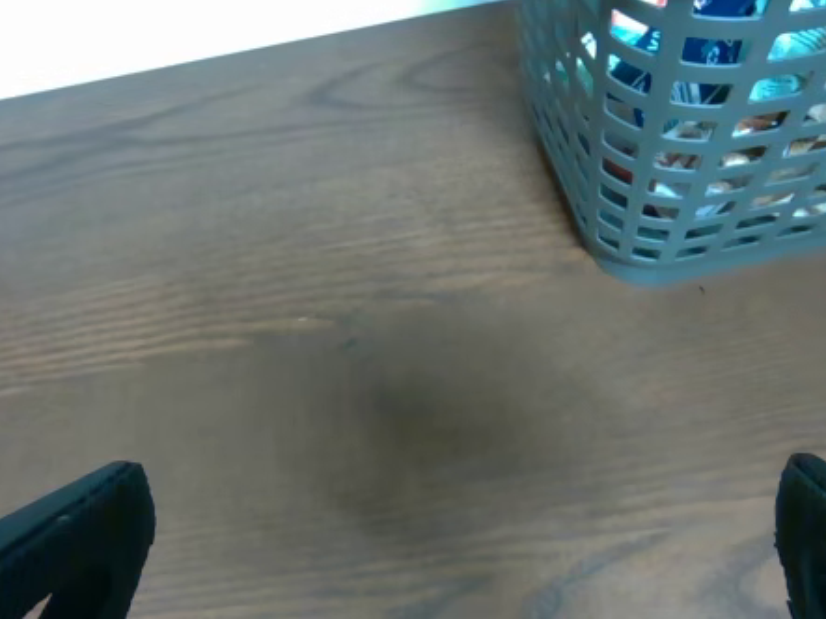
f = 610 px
Q: What's the lateral misalignment of the basket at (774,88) relative to the jaws?
A: right by 151 mm
Q: From the tips of the fingers, how far forward along the approach axis is the basket?
A: 210 mm
Q: Vertically, in the gripper's view, how far is the basket from the jaws' center line?
A: up by 32 mm
